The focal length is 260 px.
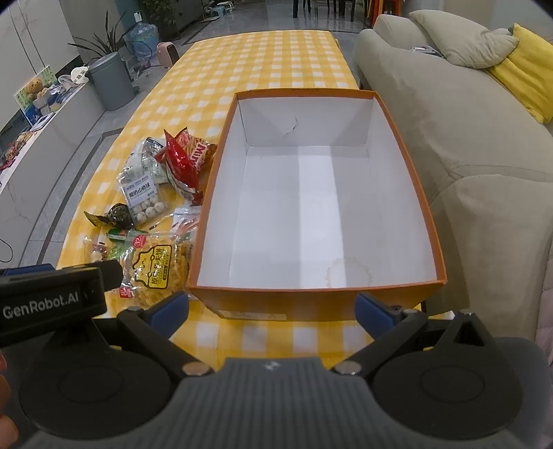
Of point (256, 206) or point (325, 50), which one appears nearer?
point (256, 206)

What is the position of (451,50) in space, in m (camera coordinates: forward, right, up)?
(0.634, 0.705, 0.714)

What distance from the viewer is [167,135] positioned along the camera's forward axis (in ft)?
1.170

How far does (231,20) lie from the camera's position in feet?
8.552

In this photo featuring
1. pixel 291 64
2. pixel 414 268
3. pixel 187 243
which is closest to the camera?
pixel 414 268

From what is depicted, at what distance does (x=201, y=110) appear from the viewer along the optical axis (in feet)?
1.744

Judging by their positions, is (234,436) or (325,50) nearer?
(234,436)

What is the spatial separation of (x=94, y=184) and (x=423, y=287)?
0.581 metres

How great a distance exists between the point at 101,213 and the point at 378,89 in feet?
3.066

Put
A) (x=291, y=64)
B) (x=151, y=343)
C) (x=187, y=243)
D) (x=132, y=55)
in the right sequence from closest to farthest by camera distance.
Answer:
(x=151, y=343), (x=187, y=243), (x=291, y=64), (x=132, y=55)

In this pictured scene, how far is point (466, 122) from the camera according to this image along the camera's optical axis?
469 millimetres

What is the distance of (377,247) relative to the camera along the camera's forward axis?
1.054ft

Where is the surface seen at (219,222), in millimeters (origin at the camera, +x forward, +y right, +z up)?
(280, -57, 10)

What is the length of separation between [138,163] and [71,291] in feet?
1.224

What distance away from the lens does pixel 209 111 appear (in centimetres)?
52.6

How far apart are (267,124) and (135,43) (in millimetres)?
2674

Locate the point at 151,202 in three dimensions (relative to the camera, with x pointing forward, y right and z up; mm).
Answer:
(377, -190, 47)

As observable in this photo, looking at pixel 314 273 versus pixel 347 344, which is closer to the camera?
pixel 347 344

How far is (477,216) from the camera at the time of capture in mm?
369

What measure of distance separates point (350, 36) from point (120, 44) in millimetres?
2286

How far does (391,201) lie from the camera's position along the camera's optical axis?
12.09 inches

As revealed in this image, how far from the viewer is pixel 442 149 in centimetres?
47.2

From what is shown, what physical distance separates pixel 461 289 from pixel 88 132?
2092mm
